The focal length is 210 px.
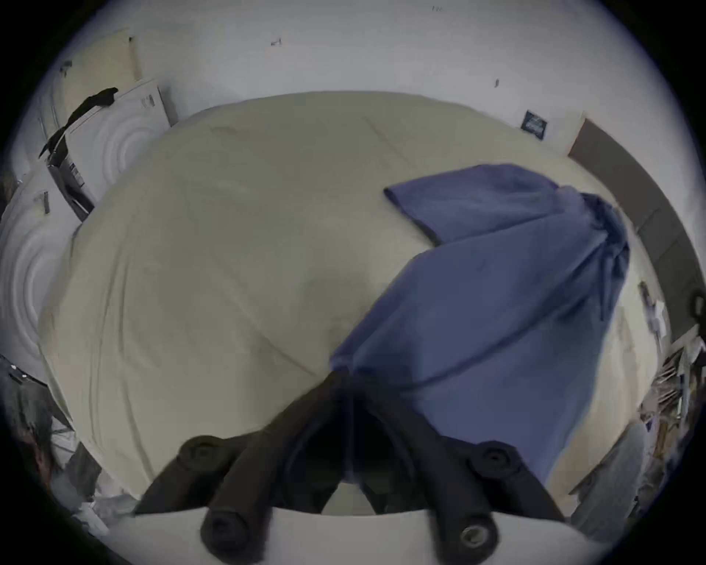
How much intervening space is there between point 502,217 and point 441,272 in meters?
0.12

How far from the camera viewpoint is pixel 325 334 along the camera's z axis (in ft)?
0.44

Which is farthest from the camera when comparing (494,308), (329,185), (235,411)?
(329,185)

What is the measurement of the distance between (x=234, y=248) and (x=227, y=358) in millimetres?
95

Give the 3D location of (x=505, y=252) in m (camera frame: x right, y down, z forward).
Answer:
(0.143, -0.029, 0.163)

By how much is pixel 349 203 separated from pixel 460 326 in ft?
0.49

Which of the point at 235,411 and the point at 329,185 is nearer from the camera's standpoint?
the point at 235,411

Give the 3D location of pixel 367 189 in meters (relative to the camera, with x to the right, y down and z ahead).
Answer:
(0.015, -0.102, 0.211)

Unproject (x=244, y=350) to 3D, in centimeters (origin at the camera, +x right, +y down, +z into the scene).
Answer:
(-7.3, 4.5, 12.3)

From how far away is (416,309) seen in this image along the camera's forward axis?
0.452ft

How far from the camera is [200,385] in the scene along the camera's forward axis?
4.20 inches

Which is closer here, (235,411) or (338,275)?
(235,411)

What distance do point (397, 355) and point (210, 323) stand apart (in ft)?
0.44

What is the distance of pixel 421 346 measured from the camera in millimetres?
127

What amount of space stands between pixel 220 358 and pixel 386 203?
197 mm

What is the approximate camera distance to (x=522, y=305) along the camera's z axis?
0.15 m

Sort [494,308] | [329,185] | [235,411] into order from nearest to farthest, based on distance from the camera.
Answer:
[235,411] < [494,308] < [329,185]

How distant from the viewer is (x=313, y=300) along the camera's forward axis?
14.4 centimetres

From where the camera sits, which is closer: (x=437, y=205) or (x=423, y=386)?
(x=423, y=386)

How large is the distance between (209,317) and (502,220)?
287 millimetres

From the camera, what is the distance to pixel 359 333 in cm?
13.0

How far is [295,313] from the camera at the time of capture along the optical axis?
0.14 m

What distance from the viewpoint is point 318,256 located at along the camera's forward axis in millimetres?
163
